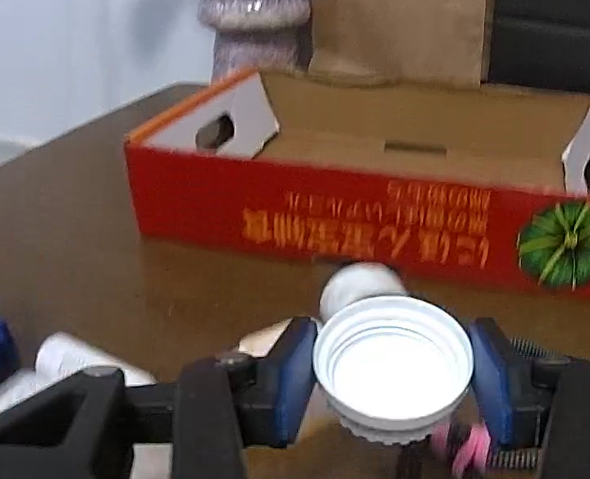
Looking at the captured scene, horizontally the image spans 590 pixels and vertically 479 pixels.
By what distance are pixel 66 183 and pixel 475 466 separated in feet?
1.373

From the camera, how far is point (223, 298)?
0.353m

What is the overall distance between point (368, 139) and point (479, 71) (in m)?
0.144

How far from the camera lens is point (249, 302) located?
0.350 m

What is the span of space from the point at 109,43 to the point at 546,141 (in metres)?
0.666

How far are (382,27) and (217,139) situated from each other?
0.797 ft

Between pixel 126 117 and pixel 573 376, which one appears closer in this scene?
pixel 573 376

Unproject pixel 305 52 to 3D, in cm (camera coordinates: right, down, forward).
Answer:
(0.9, -22.3, 70.6)

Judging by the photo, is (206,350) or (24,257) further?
(24,257)

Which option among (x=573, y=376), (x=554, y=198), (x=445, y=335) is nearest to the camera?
(x=573, y=376)

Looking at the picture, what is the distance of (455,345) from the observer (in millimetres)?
127

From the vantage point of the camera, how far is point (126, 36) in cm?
85.5

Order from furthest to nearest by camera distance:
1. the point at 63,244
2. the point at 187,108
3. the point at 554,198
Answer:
the point at 187,108
the point at 63,244
the point at 554,198

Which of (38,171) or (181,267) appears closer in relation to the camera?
(181,267)

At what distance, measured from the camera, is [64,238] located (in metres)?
0.424

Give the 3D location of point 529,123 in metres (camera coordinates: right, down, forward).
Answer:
(0.205, -0.101, 0.501)

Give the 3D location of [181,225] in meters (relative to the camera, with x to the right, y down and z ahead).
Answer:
(-0.075, -0.009, 0.401)

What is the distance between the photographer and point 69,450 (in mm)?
71

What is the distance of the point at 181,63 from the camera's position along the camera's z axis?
0.832m

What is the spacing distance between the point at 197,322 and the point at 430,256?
13.9cm

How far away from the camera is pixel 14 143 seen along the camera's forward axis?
3.497 ft

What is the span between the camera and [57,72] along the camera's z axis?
3.118 feet

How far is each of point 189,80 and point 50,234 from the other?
465 mm
